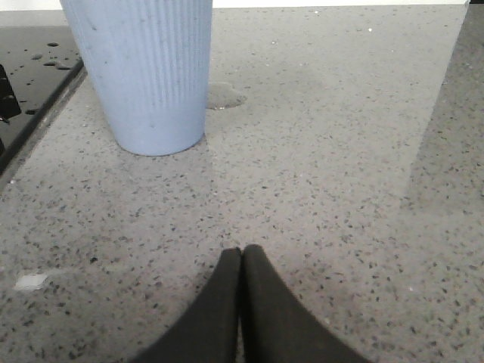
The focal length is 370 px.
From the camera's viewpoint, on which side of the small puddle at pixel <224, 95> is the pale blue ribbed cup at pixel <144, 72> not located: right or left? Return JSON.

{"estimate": "right"}

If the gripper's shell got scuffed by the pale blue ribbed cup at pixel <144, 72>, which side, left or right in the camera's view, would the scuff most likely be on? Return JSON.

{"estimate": "left"}

